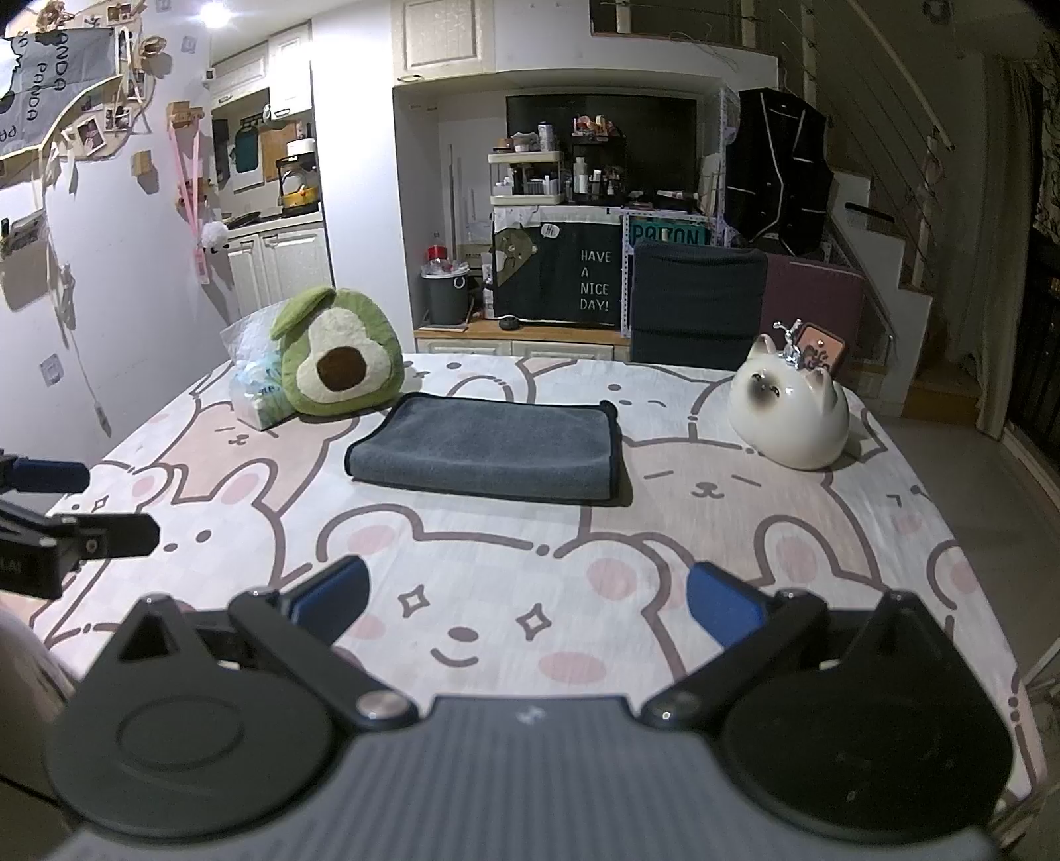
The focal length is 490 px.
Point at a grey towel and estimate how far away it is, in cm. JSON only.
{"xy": [546, 452], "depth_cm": 54.7}
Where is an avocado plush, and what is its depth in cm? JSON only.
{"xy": [340, 351], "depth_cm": 62.5}
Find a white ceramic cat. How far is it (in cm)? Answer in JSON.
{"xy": [789, 410], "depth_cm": 49.9}
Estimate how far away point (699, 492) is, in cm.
49.7
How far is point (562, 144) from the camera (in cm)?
196.2
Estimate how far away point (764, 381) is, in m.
0.53
